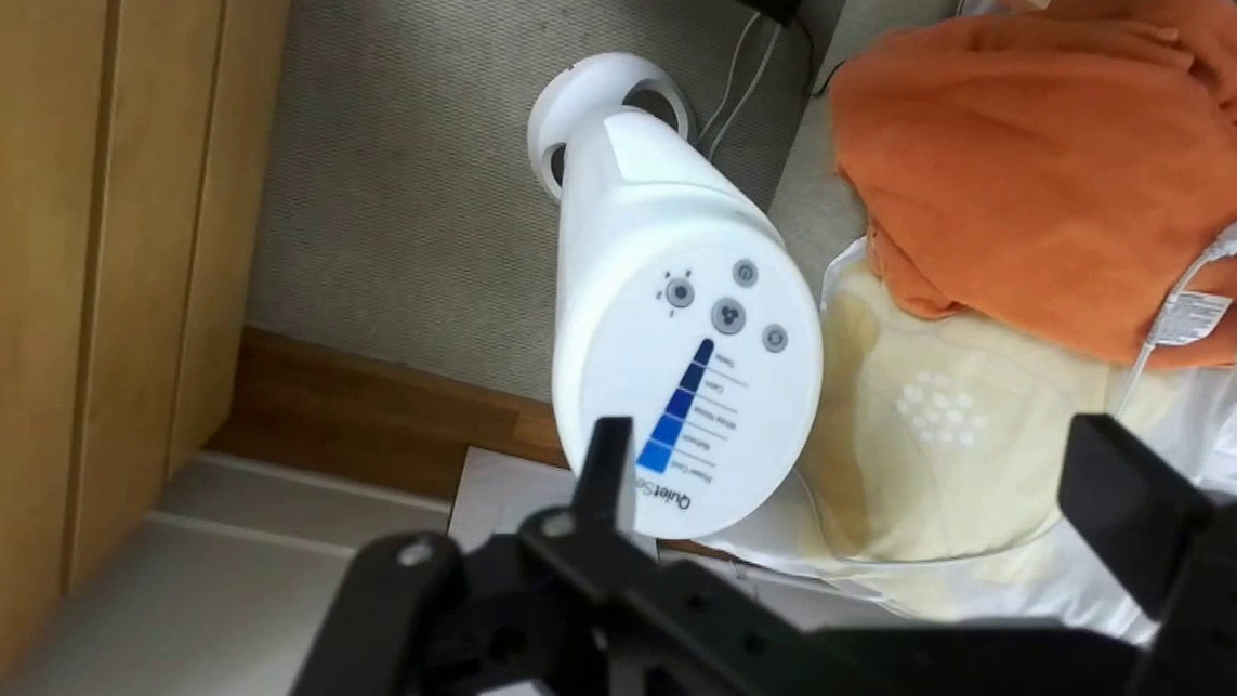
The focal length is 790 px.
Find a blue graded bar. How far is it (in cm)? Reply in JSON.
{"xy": [667, 432], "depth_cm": 33.3}
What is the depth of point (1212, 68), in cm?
58.5
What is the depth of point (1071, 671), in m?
0.088
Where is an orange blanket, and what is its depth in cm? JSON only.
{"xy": [1065, 134], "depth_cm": 59.8}
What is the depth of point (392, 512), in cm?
132.1
